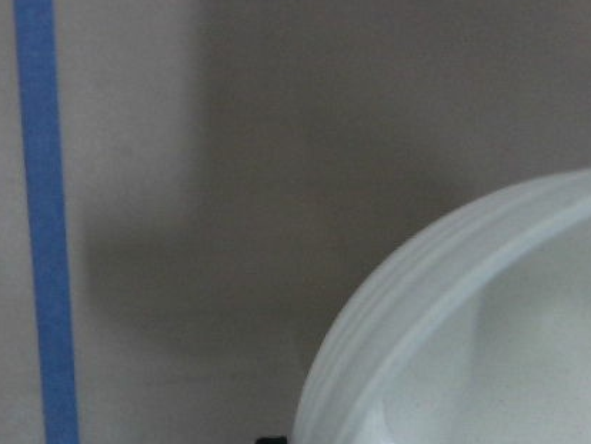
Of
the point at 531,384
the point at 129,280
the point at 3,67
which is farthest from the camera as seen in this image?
the point at 531,384

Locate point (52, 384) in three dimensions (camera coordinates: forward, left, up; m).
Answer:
(0.195, 0.074, -0.049)

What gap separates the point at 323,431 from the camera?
0.448 feet

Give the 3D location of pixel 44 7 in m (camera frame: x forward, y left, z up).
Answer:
(0.171, 0.066, 0.056)

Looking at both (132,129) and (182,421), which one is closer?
(132,129)

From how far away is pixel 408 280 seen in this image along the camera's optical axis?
14.2cm

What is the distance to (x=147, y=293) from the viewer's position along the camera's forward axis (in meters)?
0.19

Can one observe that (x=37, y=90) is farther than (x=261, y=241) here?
No

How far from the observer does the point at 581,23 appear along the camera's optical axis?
203mm

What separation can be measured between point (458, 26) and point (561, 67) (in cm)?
3.5

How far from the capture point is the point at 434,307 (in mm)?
129

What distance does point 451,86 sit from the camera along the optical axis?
199mm

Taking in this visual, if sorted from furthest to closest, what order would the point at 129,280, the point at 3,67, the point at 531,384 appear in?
the point at 531,384 → the point at 129,280 → the point at 3,67

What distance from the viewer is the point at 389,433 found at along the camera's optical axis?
0.658 ft

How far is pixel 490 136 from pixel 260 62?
2.88 inches

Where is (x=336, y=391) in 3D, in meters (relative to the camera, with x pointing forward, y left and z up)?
(0.138, -0.008, -0.035)

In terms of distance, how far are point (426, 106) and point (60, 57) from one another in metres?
0.10

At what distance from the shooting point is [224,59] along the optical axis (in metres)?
0.18

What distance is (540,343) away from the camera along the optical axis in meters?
0.21

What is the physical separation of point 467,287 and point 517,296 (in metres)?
0.08

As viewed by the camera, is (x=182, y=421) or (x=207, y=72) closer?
(x=207, y=72)
